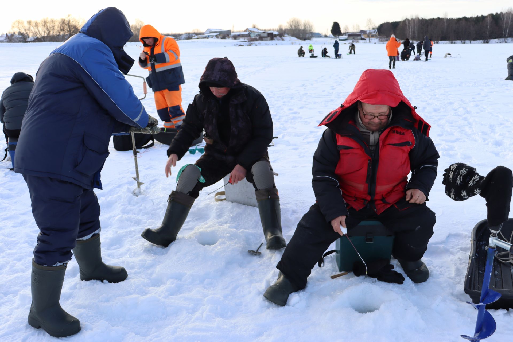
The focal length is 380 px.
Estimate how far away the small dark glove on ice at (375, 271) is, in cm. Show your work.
Edge pixels: (352, 267), (404, 278)
Physical size ≈ 31.3 cm
Size in the image = √((404 − 352)² + (278 − 267)²) = 53 px
Distance = focal length × physical size / size in the image = 380 × 31.3 / 53 = 224.4 cm
